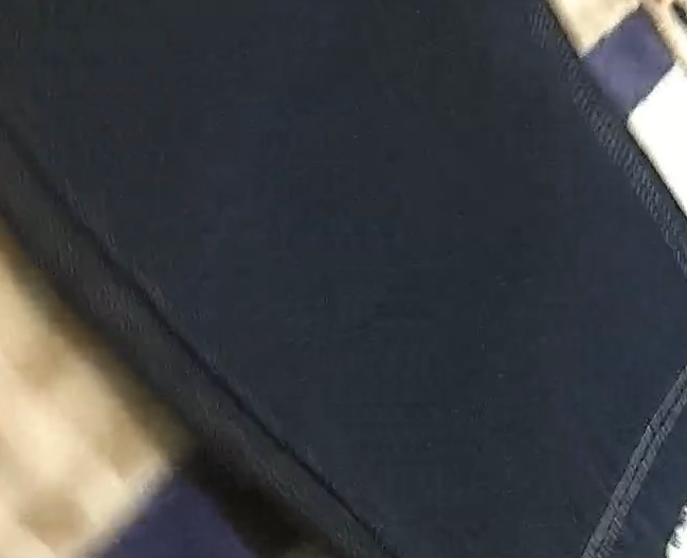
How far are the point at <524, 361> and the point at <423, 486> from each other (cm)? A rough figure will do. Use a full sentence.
Measured in 3D, the distance from the point at <524, 361> to the point at <423, 486> is 5 cm.
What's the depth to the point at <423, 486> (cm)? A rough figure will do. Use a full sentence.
The distance between the lens and the point at <423, 486> is 18 cm.
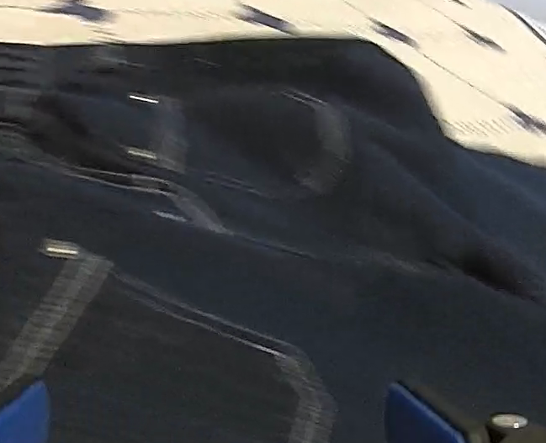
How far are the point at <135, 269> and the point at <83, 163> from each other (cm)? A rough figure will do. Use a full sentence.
Measured in 3D, the distance from the point at <135, 269> to the point at <83, 163> is 8 cm.
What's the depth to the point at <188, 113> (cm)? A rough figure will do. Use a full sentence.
The distance between the lens and the point at <188, 113> is 37 cm.
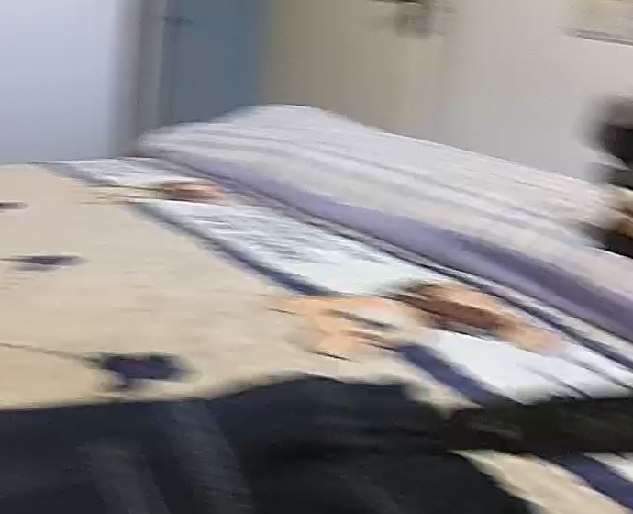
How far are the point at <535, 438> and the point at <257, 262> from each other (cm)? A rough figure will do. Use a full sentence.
Measured in 3D, the distance from the point at <535, 438> to the point at <257, 262> is 52 cm.
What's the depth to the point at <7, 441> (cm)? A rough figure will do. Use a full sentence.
The distance between the lens and the point at <7, 441> is 20 cm.
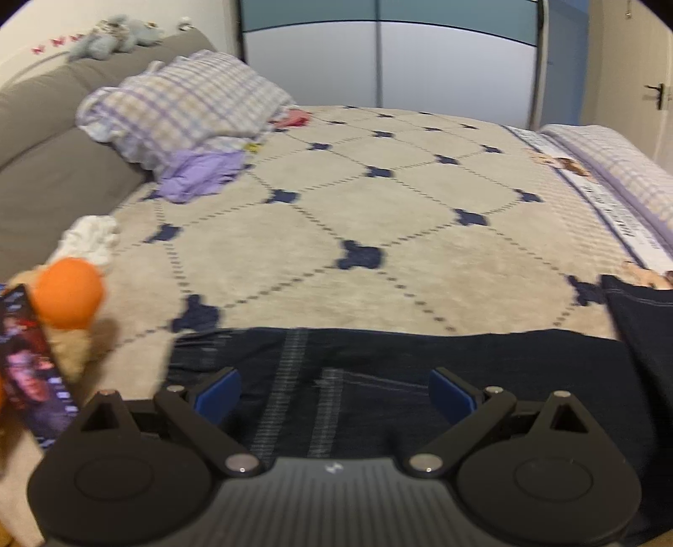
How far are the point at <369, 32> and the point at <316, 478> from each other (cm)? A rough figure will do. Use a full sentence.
Measured in 3D, the distance from the point at <369, 32> to the point at <316, 478> is 177 cm.
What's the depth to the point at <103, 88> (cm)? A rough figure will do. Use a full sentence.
The distance between the lens and the point at <103, 88> is 45 cm.
